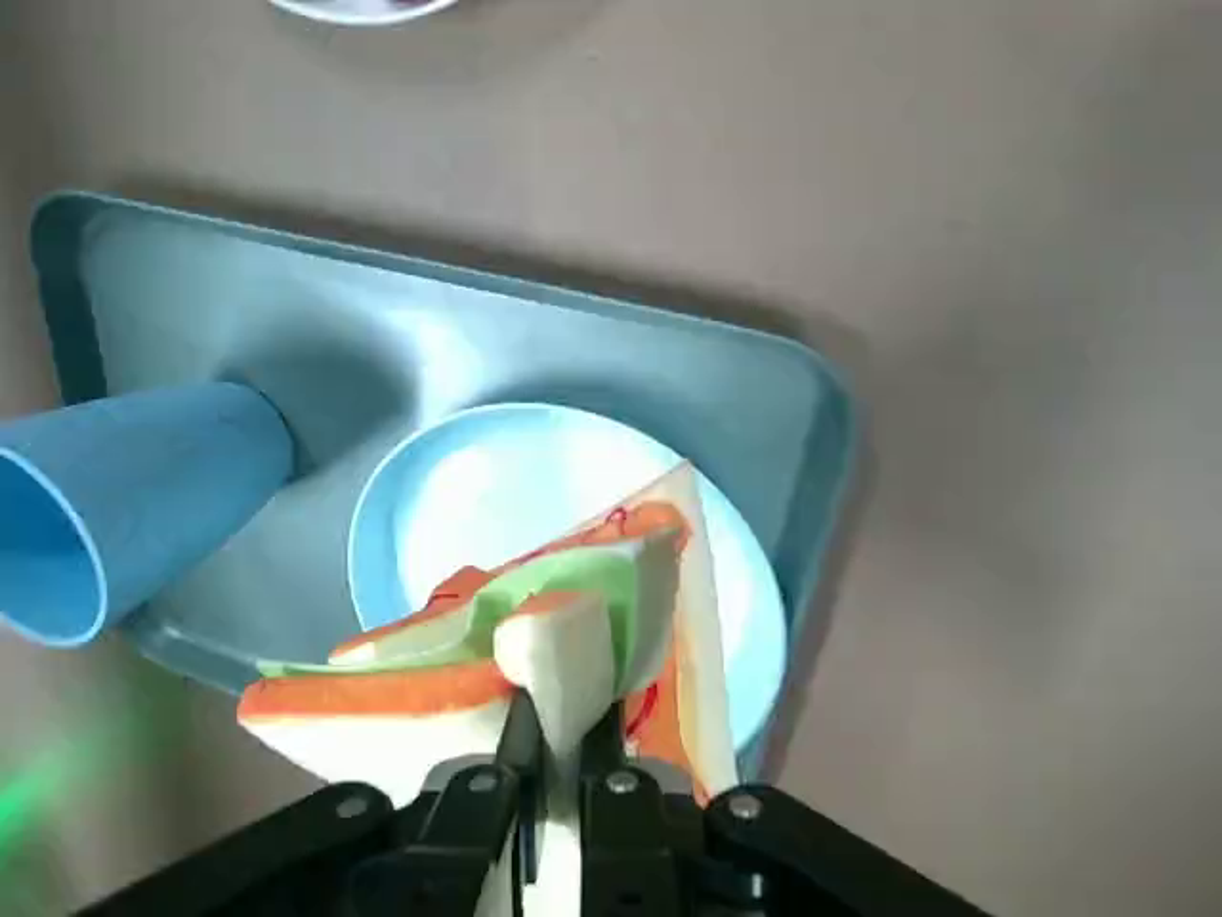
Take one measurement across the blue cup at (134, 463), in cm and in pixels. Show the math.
Actual span ≈ 7.2 cm
Opposite edges: (122, 396), (158, 589)
Span in the image = sqrt((158 - 122)^2 + (589 - 396)^2) = 196 px
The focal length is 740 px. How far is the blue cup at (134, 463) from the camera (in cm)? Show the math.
Distance from the camera = focal length * actual span / span in the image = 740 * 7.2 / 196 = 27.2 cm
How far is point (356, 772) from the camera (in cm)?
15.8
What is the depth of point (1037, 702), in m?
0.285
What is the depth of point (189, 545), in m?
0.269
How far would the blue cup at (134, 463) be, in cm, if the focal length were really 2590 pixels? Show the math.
Distance from the camera = focal length * actual span / span in the image = 2590 * 7.2 / 196 = 95.1 cm
